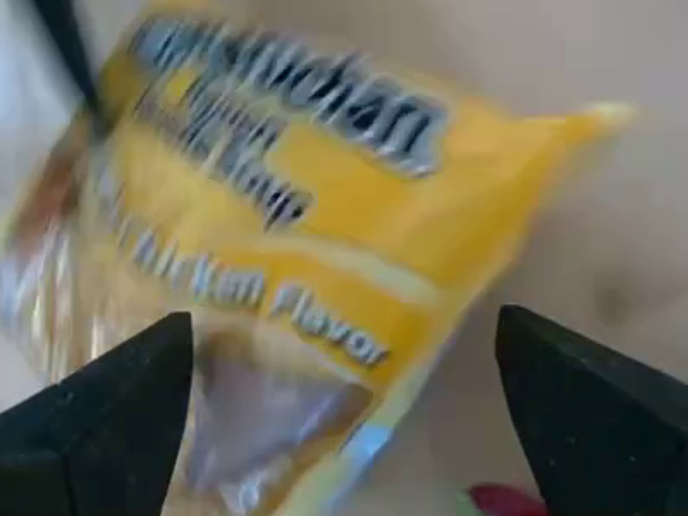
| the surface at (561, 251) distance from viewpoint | 12.8 cm. |
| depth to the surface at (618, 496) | 7.6 cm. |
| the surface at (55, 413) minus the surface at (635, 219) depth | -6.0 cm. |
